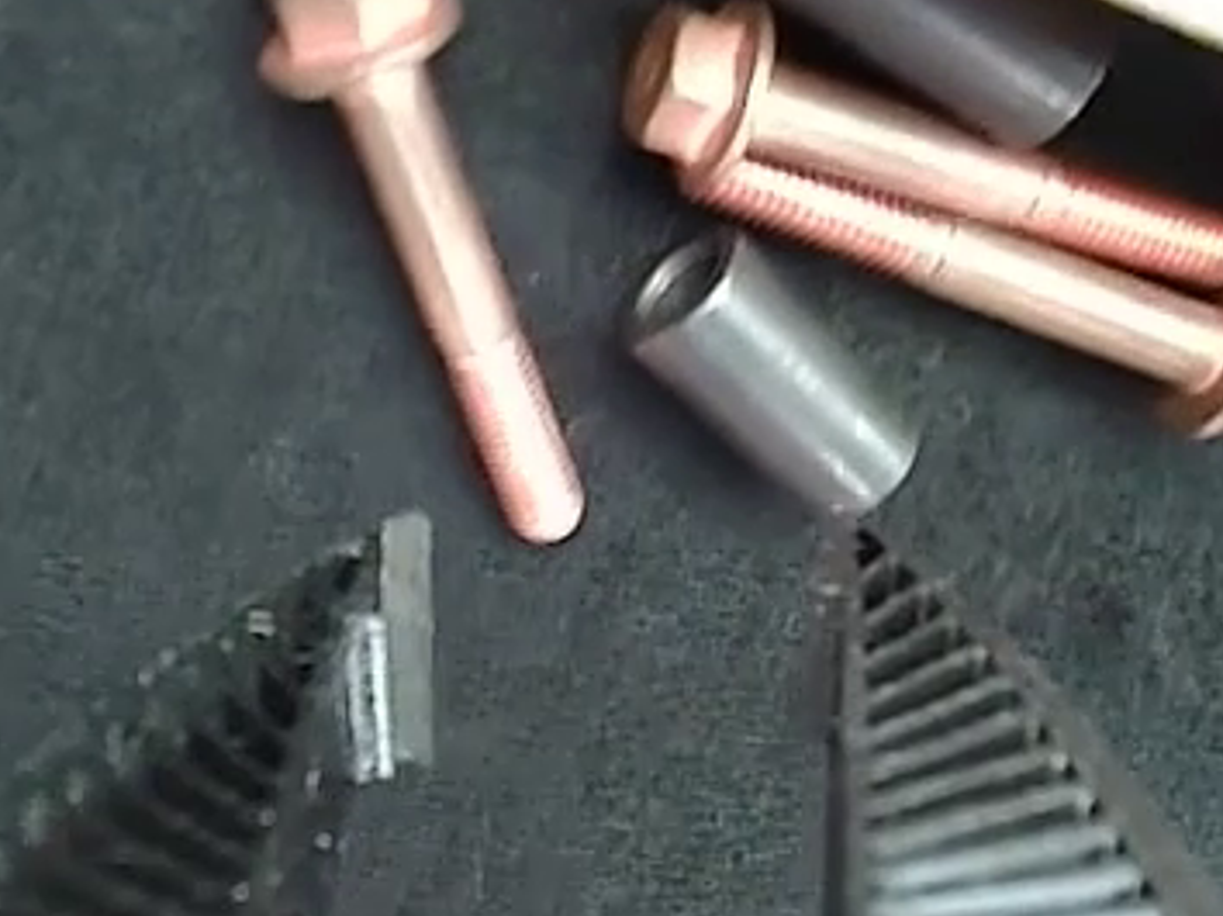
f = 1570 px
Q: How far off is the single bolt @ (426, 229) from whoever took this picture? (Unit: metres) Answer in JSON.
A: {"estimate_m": 0.162}
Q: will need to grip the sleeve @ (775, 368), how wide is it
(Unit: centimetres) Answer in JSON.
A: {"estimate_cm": 1.6}
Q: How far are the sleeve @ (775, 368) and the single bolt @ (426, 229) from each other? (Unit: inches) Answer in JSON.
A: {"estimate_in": 1.6}
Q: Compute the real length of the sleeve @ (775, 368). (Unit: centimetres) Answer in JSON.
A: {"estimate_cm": 3.7}
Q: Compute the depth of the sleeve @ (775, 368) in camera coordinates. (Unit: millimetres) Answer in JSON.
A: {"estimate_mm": 168}
